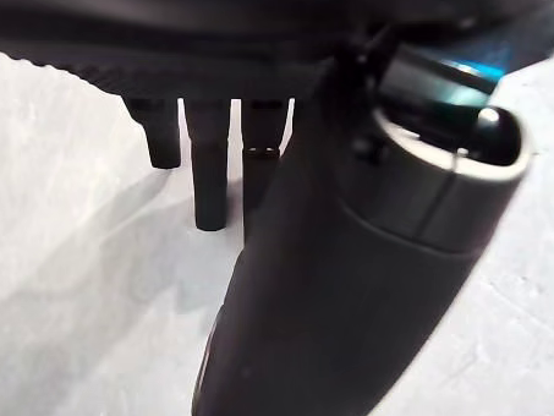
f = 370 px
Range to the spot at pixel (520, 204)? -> About 12.4 cm
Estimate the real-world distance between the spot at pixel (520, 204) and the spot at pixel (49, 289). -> About 24.6 cm
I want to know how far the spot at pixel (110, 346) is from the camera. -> About 20.3 cm
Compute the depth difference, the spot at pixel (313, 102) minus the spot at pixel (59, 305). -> About -15.9 cm
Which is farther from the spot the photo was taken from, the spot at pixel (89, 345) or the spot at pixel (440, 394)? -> The spot at pixel (89, 345)
